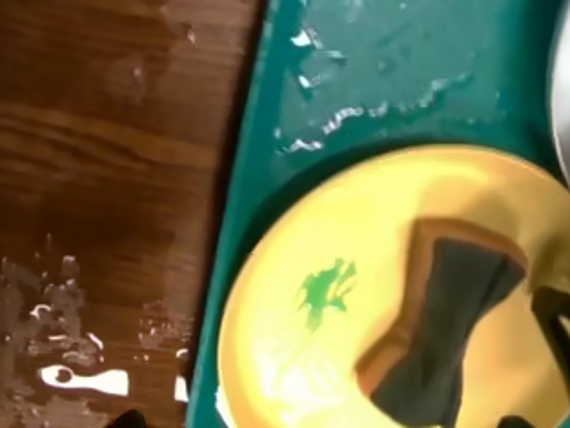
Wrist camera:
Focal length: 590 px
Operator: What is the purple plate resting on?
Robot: The plate is yellow, on a green tray.
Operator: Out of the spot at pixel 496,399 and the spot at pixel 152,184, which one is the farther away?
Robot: the spot at pixel 496,399
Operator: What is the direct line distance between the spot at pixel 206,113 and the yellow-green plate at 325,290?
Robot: 3.7 in
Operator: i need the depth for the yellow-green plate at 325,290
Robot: 10.6 in
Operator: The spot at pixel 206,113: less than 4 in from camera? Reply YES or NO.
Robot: NO
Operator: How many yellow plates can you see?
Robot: There is one yellow plate.
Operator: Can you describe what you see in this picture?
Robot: A yellow plate with a green smear and a dark-and-orange sponge-like object sits on a wet green tray, on a wet brown wooden surface.
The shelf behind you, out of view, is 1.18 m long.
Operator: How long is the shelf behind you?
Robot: The shelf behind me is 1.18 m long.
